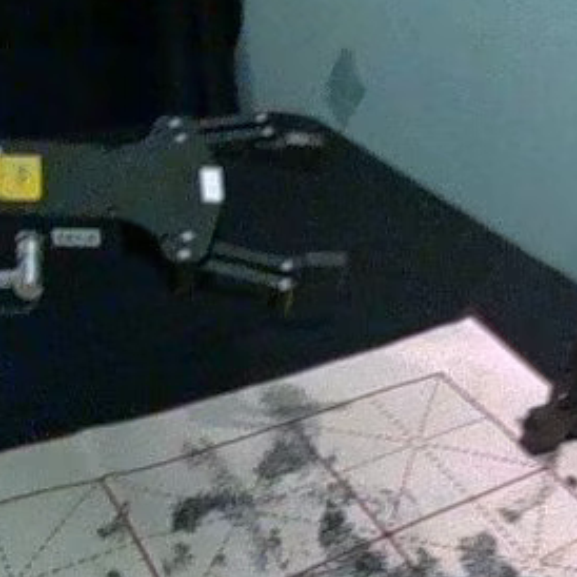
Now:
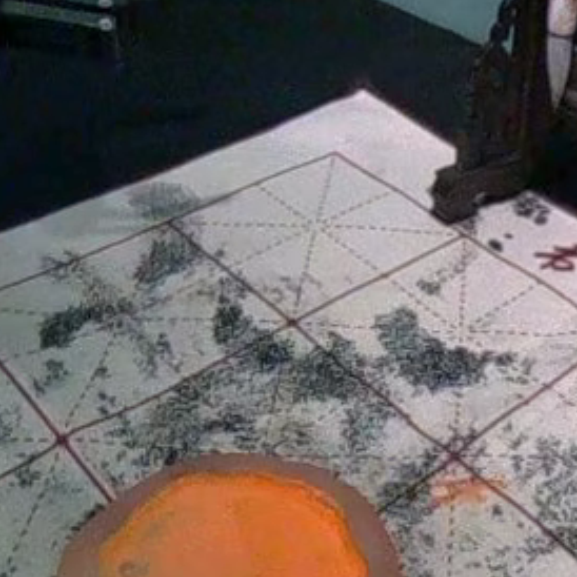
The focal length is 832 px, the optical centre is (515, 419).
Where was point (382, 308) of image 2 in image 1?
[466, 531]
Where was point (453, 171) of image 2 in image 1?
[545, 411]
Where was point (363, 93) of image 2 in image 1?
[470, 320]
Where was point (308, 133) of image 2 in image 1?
[419, 352]
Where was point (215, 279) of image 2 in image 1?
[326, 483]
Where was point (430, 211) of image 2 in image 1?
[518, 441]
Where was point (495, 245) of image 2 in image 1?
[572, 481]
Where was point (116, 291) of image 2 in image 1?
[239, 484]
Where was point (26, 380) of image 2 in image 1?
[156, 559]
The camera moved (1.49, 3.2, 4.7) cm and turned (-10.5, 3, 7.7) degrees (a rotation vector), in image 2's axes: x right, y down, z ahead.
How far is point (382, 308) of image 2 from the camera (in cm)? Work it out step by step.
Same point in image 1: (466, 531)
Lens distortion: small
Corrected for the turn = (466, 531) rotated by (10.5, -3, -7.7) degrees = (428, 387)
Disparity in y = 387 - 308 = 79 px
Pixels from centre = 387 - 419 = -32 px
Depth = (focal length * move down - pixels from centre * move ahead) / disparity = (832 * 3.2 - (-32) * 4.7) / 79 = (2662.4 - (-150.4)) / 79 = 2812.8 / 79 = 35.6 cm
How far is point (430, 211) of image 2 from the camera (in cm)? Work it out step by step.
Same point in image 1: (518, 441)
Lens distortion: small
Corrected for the turn = (518, 441) rotated by (10.5, -3, -7.7) degrees = (467, 290)
Disparity in y = 290 - 211 = 79 px
Pixels from centre = 290 - 419 = -129 px
Depth = (focal length * move down - pixels from centre * move ahead) / disparity = (832 * 3.2 - (-129) * 4.7) / 79 = (2662.4 - (-606.3)) / 79 = 3268.7 / 79 = 41.4 cm
